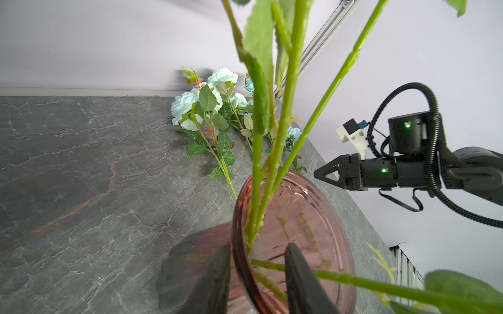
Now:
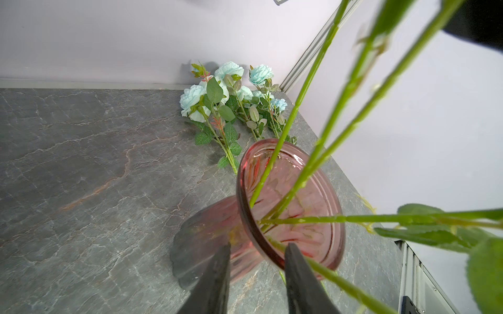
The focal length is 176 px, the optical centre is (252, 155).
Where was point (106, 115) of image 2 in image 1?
[90, 125]
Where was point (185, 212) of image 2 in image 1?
[175, 228]
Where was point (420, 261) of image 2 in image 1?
[414, 267]
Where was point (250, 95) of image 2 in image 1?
[244, 102]
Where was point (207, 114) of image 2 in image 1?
[200, 122]
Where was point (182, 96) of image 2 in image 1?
[173, 104]
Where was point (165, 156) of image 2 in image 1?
[154, 168]
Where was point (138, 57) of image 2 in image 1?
[127, 63]
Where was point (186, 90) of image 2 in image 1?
[177, 98]
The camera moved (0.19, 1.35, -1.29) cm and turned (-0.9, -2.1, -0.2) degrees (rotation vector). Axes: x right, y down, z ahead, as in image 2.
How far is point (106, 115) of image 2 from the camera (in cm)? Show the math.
In image 1: (90, 125)
Lens distortion: small
Corrected for the turn = (90, 125) rotated by (0.9, 2.1, 0.2) degrees = (101, 123)
Shift in y = 123 - 115 = 8 px, too small to triangulate
Depth by eye ≈ 30.3 cm
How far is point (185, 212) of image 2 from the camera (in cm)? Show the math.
In image 1: (175, 228)
Lens distortion: small
Corrected for the turn = (175, 228) rotated by (0.9, 2.1, 0.2) degrees = (183, 223)
Shift in y = 223 - 212 = 11 px
Pixels from centre = 223 - 155 = 68 px
Depth = (focal length · move down - pixels from centre · move ahead) / shift = (176 · 1.35 - 68 · (-1.29)) / 11 = (237.6 - (-87.72)) / 11 = 325.32 / 11 = 29.6 cm
